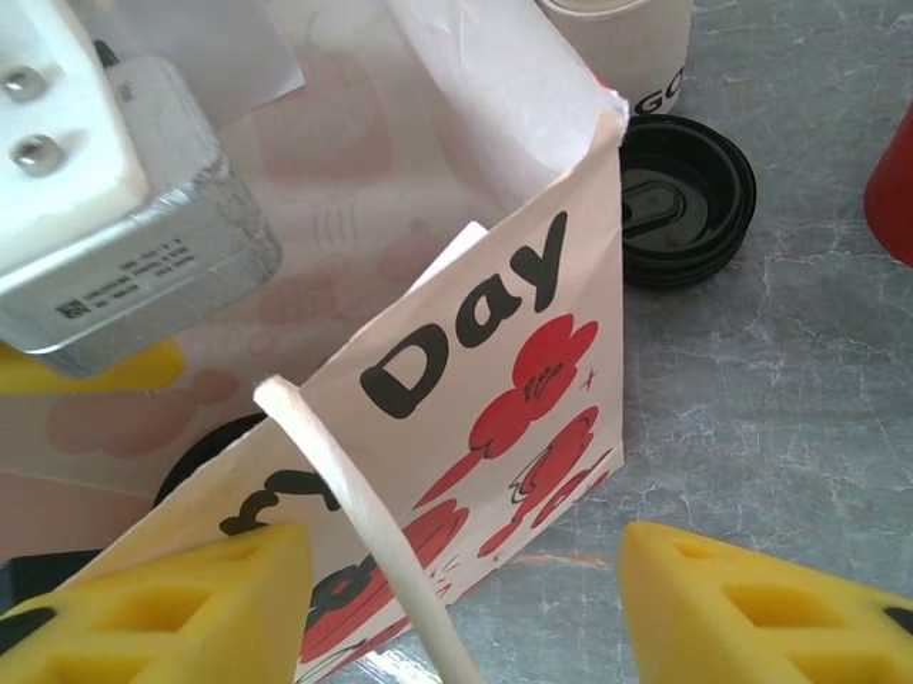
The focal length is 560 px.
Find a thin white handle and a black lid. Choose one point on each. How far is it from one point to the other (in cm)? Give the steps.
Thin white handle: at (277, 395), depth: about 7.0 cm
Black lid: at (689, 191), depth: about 30.0 cm
Offset across the image: about 17.0 cm
Depth offset = 30.0 - 7.0 = 23.0 cm
Distance = sqrt(offset across the image^2 + depth offset^2) = sqrt(17.0^2 + 23.0^2) = 28.6 cm
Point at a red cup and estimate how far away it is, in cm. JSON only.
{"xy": [889, 193], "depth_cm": 27.4}
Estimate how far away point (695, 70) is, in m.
0.366
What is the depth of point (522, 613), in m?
0.305
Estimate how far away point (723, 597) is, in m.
0.066
